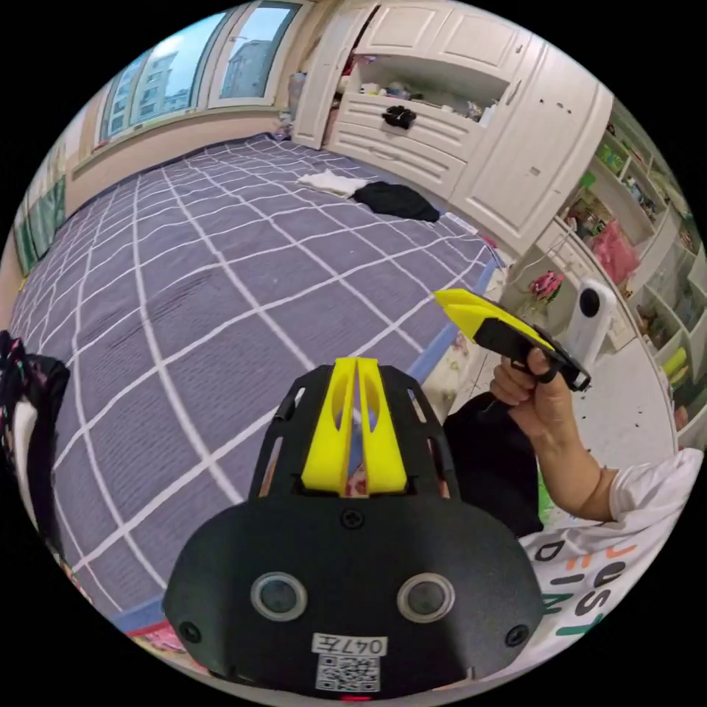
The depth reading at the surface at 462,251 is 34.6 inches.
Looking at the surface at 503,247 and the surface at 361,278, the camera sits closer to the surface at 361,278.
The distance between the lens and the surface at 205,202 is 23.3 inches.
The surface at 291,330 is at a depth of 16.0 inches.
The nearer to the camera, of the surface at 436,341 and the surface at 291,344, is the surface at 291,344.
